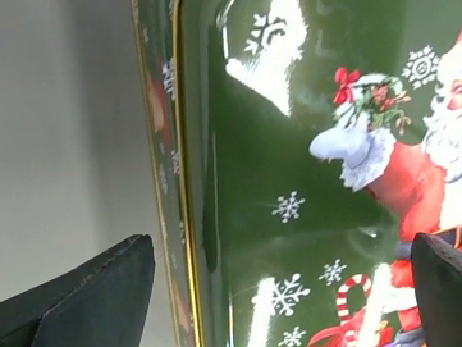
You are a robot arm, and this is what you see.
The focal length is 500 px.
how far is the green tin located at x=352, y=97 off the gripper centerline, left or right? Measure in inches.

0.7 inches to the right

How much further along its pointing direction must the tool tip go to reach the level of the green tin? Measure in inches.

roughly 0.8 inches

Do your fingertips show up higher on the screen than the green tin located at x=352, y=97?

no

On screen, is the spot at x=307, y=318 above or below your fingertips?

below

